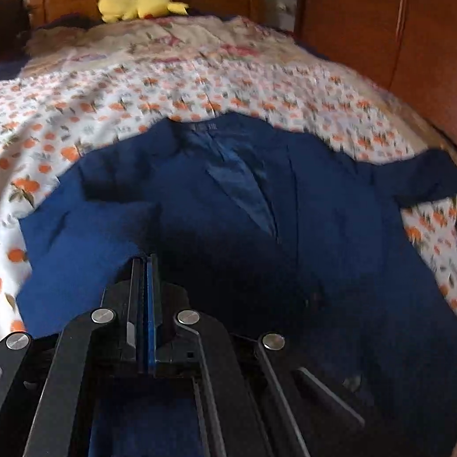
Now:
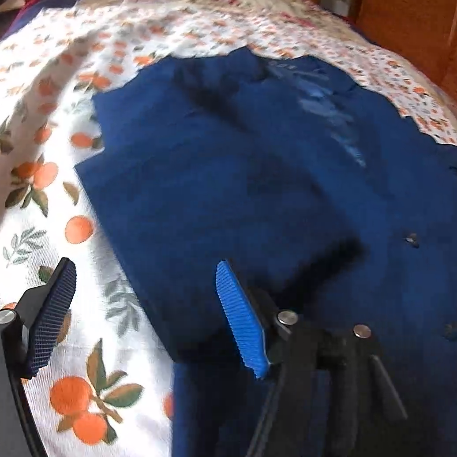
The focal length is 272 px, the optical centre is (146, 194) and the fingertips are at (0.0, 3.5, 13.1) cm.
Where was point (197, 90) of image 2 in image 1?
[110, 187]
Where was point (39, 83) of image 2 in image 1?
out of view
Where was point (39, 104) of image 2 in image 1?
out of view
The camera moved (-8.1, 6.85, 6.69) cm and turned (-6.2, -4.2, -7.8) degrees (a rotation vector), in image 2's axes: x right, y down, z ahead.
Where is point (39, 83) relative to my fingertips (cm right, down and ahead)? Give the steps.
Same point in image 1: out of view, so can't triangulate
Estimated depth: about 28.8 cm
Right of the camera: about -12.9 cm
Down from the camera: about -13.3 cm
From the fingertips = (right, down, depth) - fingertips = (-12.9, -13.3, 28.8) - (0.0, 3.5, 13.1) = (-12.9, -16.8, 15.7) cm
If I closed now, would that point be between the fingertips? no
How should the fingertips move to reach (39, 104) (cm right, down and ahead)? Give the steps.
Same point in image 1: out of view, so can't triangulate
Estimated depth: about 27.4 cm
Right of the camera: about -12.0 cm
Down from the camera: about -10.0 cm
From the fingertips = (right, down, depth) - fingertips = (-12.0, -10.0, 27.4) - (0.0, 3.5, 13.1) = (-12.0, -13.5, 14.3) cm
If I closed now, would that point be between the fingertips? no
